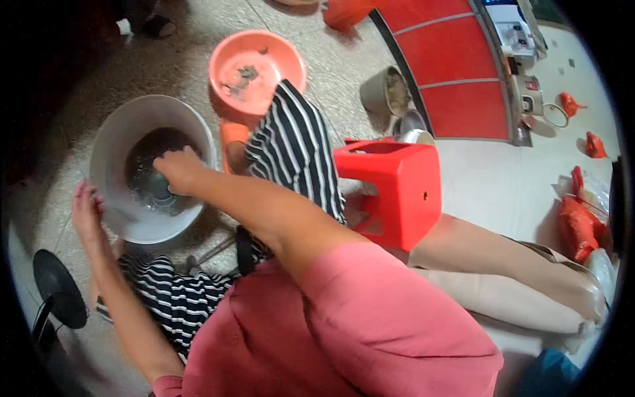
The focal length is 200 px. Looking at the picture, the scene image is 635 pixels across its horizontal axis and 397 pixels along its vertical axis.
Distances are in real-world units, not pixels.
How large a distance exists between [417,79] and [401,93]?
1.306 ft

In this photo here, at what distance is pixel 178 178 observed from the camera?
0.30 metres

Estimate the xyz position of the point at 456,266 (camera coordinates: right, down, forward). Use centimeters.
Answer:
(41.8, 17.5, 48.7)

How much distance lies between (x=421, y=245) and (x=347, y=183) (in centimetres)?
51.7

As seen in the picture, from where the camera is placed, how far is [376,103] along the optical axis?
1030 millimetres

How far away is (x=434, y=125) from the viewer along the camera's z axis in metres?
1.29

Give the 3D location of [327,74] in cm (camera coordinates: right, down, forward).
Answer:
(5.2, -65.2, 83.8)

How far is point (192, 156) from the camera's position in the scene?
327 millimetres

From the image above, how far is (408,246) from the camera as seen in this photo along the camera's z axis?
566mm

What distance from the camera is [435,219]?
2.101 feet

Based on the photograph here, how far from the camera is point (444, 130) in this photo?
4.173ft

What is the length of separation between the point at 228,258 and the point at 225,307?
56.8 centimetres

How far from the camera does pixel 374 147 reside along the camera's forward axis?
73.6cm

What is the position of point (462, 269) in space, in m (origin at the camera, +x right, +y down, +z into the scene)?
(0.426, 0.180, 0.462)

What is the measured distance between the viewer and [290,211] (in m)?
0.23
